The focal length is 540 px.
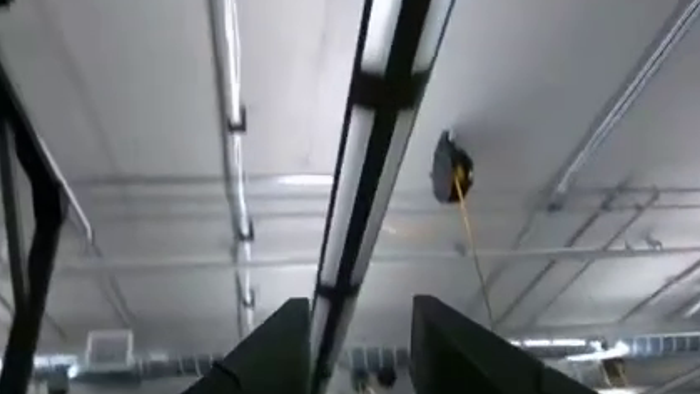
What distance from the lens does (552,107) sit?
1.33 meters

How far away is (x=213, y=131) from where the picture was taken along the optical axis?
1279mm

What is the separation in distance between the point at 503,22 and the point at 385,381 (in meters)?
1.86

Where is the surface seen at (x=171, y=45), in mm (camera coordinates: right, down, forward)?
(-358, -302, 1069)

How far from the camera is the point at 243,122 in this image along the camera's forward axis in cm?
125.7

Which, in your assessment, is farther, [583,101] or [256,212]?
[256,212]

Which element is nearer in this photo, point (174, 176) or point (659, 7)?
point (659, 7)

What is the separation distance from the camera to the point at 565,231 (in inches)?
70.96

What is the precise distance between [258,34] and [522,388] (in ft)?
3.56

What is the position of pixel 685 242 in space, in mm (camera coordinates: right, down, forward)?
(1142, 160, 1929)

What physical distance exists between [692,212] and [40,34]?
1.86 metres

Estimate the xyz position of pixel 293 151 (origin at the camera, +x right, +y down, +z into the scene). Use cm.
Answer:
(-14.6, -11.4, 136.3)

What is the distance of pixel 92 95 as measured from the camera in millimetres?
1143

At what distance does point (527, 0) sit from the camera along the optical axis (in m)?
1.08

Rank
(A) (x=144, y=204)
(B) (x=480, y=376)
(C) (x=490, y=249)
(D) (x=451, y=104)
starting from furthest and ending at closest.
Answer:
(C) (x=490, y=249)
(A) (x=144, y=204)
(D) (x=451, y=104)
(B) (x=480, y=376)

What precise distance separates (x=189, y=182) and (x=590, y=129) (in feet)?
3.39

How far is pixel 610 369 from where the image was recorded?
2.70m

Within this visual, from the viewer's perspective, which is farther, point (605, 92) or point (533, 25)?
point (605, 92)

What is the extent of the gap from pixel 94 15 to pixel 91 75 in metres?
0.15

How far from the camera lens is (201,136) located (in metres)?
1.28

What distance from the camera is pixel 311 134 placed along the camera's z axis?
1320 mm

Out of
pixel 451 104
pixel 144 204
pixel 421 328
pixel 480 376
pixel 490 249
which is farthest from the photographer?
pixel 490 249

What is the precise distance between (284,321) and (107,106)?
122.4 centimetres
